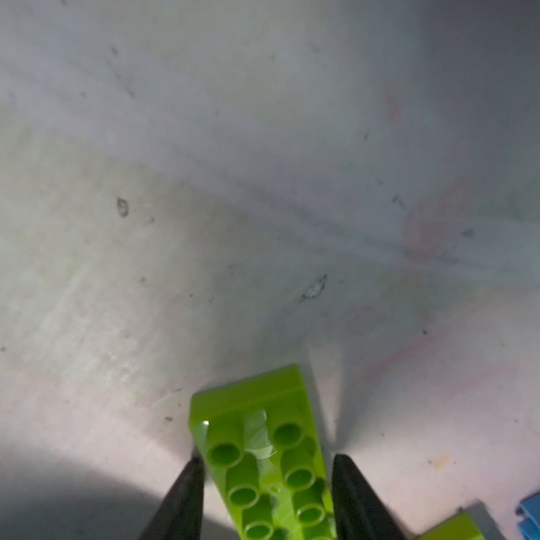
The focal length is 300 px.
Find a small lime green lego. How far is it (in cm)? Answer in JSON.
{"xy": [253, 430], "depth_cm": 8.2}
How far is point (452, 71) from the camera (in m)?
0.06
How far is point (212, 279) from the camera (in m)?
0.07
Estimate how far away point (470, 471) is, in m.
0.12
